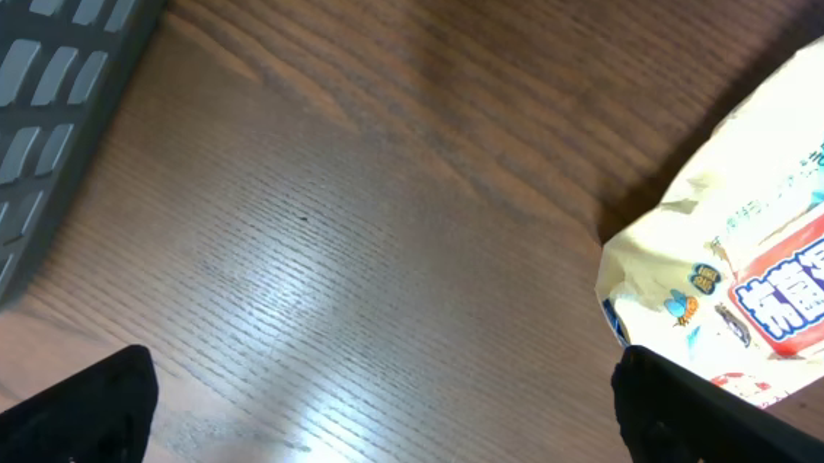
<question>Hey, is the hand aimed at the grey slatted plastic basket at pixel [35, 15] to within about 5.1 cm?</question>
<answer>No.</answer>
<question>Quick one: fingertip distance to the snack bag at pixel [721, 274]? Reply in plain English.</question>
<answer>The snack bag at pixel [721, 274] sits 20.2 cm from the gripper's fingertips.</answer>
<question>How far is the grey slatted plastic basket at pixel [35, 15] beyond where the jaws currently end, along the gripper axis? Reply in plain English.</question>
<answer>In the pointing direction, the distance still to close between the jaws and the grey slatted plastic basket at pixel [35, 15] is 9.4 cm.</answer>
